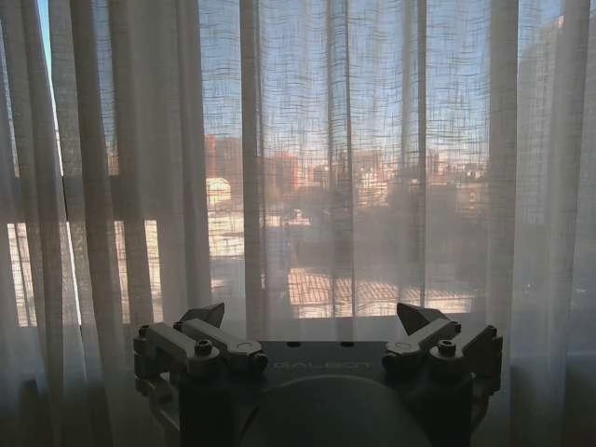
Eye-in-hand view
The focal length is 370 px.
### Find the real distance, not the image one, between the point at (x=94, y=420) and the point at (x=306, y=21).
118.6 centimeters

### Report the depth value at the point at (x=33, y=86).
87.4 centimeters

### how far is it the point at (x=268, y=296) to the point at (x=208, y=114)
49.1 centimeters

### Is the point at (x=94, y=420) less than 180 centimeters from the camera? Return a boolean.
True

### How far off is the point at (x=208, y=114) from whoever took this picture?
91.2 centimeters

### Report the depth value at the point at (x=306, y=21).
92.9 centimeters

